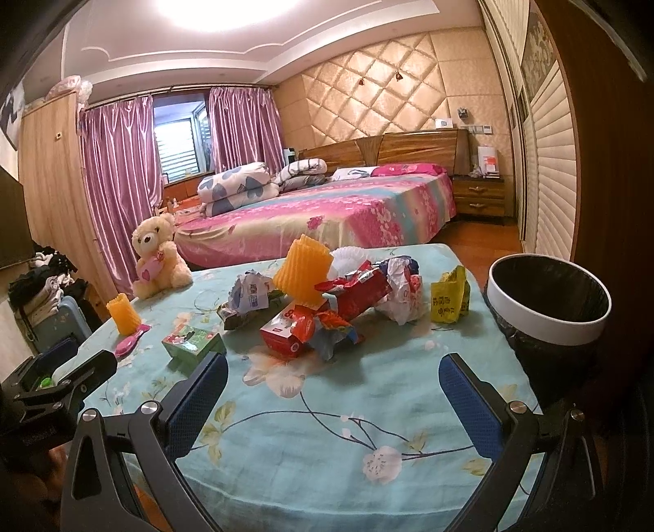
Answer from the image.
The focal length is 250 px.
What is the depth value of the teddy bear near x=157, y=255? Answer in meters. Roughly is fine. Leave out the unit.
0.46
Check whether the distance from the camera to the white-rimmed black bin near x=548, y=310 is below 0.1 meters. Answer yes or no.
No
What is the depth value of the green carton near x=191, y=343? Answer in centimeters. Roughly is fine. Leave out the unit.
25
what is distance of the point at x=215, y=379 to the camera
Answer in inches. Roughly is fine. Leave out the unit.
4
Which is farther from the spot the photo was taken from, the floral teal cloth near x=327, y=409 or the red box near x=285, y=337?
red box
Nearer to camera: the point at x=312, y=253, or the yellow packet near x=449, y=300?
yellow packet near x=449, y=300
